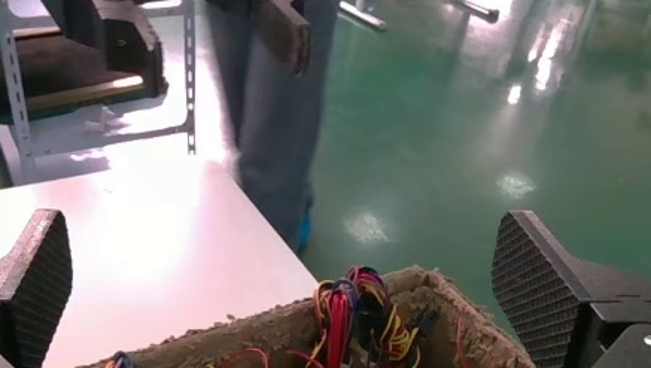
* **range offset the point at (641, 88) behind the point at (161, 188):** 7.3 ft.
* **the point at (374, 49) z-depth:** 11.0 ft.
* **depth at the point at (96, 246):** 2.8 ft.
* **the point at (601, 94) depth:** 10.2 ft.
